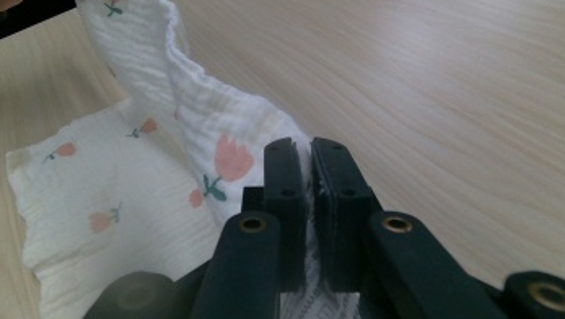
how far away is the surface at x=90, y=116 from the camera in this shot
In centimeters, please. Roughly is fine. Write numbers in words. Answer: thirty-three centimetres
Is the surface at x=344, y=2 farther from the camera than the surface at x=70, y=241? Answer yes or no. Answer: yes
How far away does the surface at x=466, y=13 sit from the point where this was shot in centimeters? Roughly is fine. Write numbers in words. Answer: thirty-five centimetres
